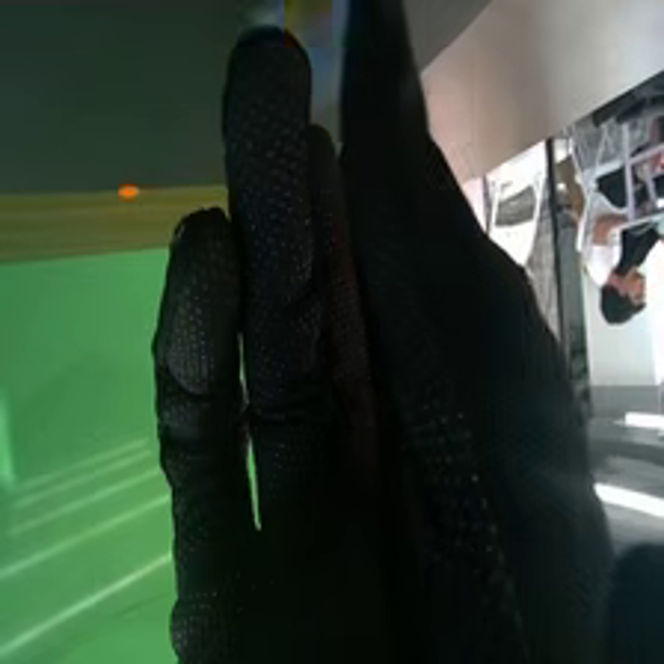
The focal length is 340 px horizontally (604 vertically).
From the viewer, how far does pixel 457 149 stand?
336 mm

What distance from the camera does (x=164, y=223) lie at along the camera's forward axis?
0.974 feet
